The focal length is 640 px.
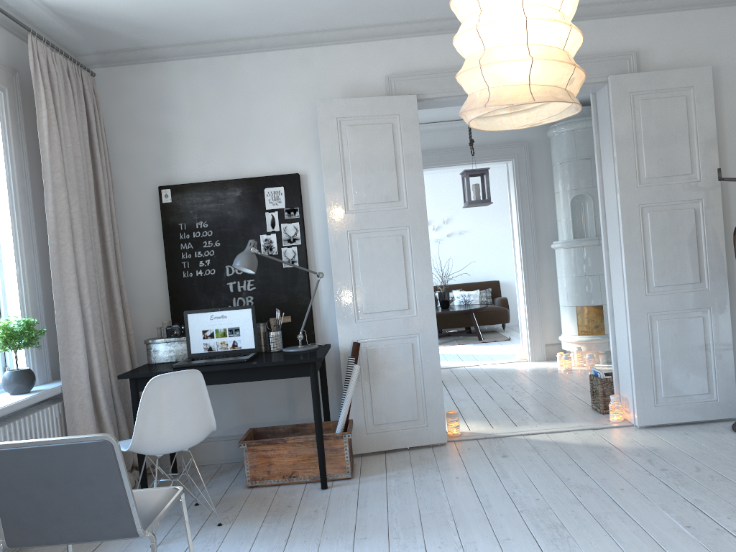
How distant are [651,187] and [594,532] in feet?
7.89

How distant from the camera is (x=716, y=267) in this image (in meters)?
4.21

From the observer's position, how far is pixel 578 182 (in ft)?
22.2

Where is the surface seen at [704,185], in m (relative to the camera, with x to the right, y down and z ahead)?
(2.21, -0.67, 4.19)

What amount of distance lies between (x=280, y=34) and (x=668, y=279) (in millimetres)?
3023

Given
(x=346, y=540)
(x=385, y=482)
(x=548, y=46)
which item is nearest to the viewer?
(x=548, y=46)

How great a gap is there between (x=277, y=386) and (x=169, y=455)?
0.88 meters

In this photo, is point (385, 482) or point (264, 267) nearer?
point (385, 482)

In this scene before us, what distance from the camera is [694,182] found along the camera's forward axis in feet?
13.8

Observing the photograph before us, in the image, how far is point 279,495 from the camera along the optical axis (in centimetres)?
360

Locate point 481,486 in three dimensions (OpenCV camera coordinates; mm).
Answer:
(614, 1077, 3456)

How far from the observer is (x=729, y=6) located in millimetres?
4233

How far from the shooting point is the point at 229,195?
427 cm

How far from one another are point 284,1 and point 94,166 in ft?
5.16

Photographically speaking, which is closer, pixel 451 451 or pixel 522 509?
pixel 522 509

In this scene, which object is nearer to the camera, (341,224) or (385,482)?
(385,482)

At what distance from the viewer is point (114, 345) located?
159 inches

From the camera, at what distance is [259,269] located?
4.28 meters

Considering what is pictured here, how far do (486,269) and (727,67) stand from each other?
23.5 feet

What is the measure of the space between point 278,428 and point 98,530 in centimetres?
205

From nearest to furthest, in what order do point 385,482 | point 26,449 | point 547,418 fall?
point 26,449 < point 385,482 < point 547,418

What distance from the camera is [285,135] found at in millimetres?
4305

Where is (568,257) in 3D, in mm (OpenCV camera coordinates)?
(2147, -322, 6836)
